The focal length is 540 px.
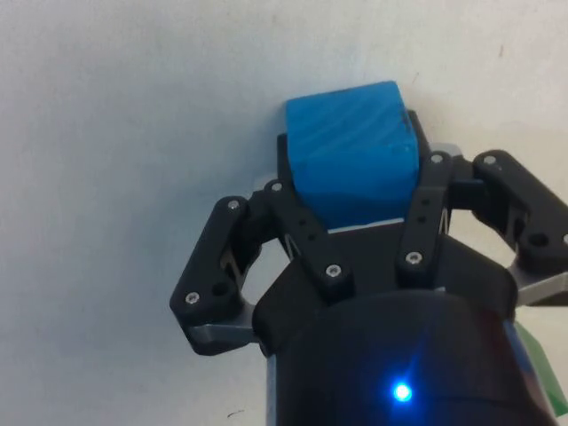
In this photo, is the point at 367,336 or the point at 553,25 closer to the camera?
the point at 367,336

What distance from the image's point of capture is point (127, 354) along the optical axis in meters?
0.37

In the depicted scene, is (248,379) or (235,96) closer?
(235,96)

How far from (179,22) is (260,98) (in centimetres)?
4.6

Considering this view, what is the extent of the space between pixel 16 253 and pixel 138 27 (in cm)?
15.5

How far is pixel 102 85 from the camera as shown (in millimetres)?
239

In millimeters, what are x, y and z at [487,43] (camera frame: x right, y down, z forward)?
(85, -75, 229)

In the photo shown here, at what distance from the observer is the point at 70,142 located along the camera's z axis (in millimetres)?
257

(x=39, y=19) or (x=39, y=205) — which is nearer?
(x=39, y=19)

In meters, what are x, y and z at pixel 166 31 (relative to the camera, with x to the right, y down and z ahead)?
(-0.049, -0.079, 0.223)

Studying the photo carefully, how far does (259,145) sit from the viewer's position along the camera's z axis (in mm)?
259

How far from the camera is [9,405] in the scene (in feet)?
1.32

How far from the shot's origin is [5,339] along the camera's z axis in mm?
353

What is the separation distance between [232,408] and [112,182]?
0.22 metres

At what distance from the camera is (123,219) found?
0.947 ft

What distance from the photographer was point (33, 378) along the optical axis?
1.253 feet

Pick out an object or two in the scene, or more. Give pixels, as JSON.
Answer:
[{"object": "blue cube", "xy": [352, 153]}]

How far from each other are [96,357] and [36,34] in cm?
22.3
